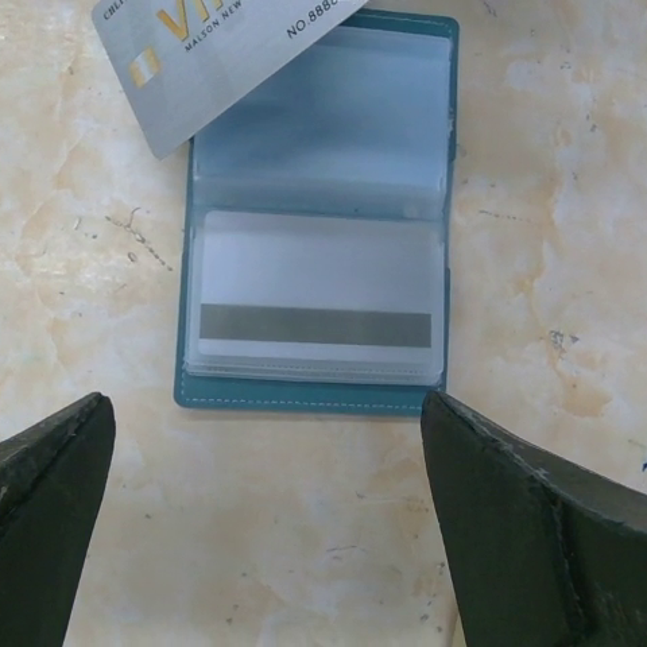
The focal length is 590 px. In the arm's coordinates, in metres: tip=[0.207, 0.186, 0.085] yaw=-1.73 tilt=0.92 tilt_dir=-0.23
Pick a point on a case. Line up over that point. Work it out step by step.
Case: at (318, 182)
Spot straight below the gripper: (251, 392)
Error right in the picture ≈ 0.025 m
Error up in the picture ≈ 0.078 m
Picture right, in the arm's axes = (cos(yaw), sin(yaw)) = (cos(-1.73), sin(-1.73)) = (-0.159, -0.987)
Picture up, in the arm's axes = (-sin(yaw), cos(yaw)) = (0.987, -0.159)
Move = error right * picture right + error up * picture up = 0.025 * (-0.159, -0.987) + 0.078 * (0.987, -0.159) = (0.073, -0.037) m
New position = tip + move = (0.207, 0.186) + (0.073, -0.037) = (0.280, 0.149) m
Distance to move = sqrt(0.073^2 + (-0.037)^2) = 0.082 m
Lined up to begin with (within 0.02 m)? 0.082 >= 0.02, so no
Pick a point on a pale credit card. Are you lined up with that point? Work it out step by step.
Pale credit card: at (196, 50)
Spot straight below the gripper: (251, 392)
Error right in the picture ≈ -0.020 m
Error up in the picture ≈ 0.102 m
Picture right, in the arm's axes = (cos(yaw), sin(yaw)) = (cos(-1.73), sin(-1.73)) = (-0.159, -0.987)
Picture up, in the arm's axes = (-sin(yaw), cos(yaw)) = (0.987, -0.159)
Move = error right * picture right + error up * picture up = -0.020 * (-0.159, -0.987) + 0.102 * (0.987, -0.159) = (0.104, 0.004) m
New position = tip + move = (0.207, 0.186) + (0.104, 0.004) = (0.311, 0.190) m
Distance to move = sqrt(0.104^2 + 0.004^2) = 0.104 m
Lined up (within 0.02 m)? 0.104 >= 0.02, so no
